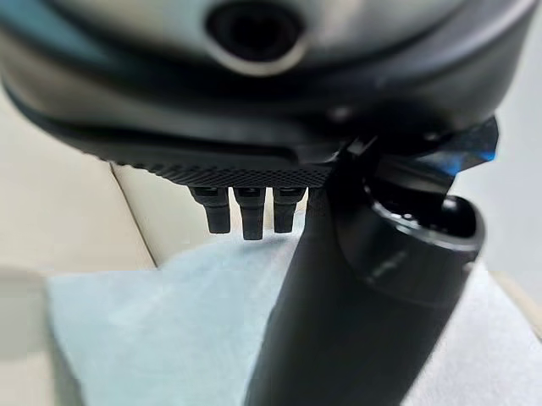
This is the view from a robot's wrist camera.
pixel (360, 375) vs pixel (112, 359), which is further away pixel (112, 359)
closer one? pixel (51, 299) / pixel (309, 365) pixel (309, 365)
Pixel (320, 391) is how far from the camera? Answer in inches. Just the number. 3.3
Report the depth value at pixel (367, 392). Answer in inches. Just the number. 3.1
What's the camera depth reading for pixel (329, 279)? Answer in inches. Just the number. 2.8
How far would I have to move to get from pixel (51, 299) to pixel (112, 359) in a straight line? Answer in inches. Just the number. 2.8
